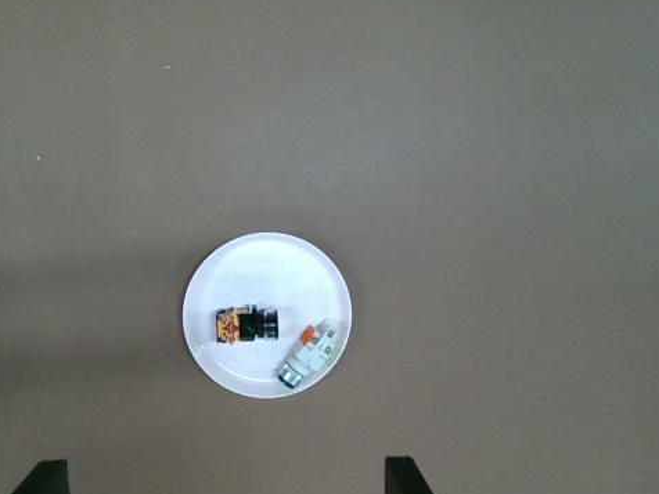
To pick up the white plate at pixel (269, 270), how wide is it across, in cm? Number only.
18.5
distance camera the white plate at pixel (269, 270)
Use cm. Number only.
59.1
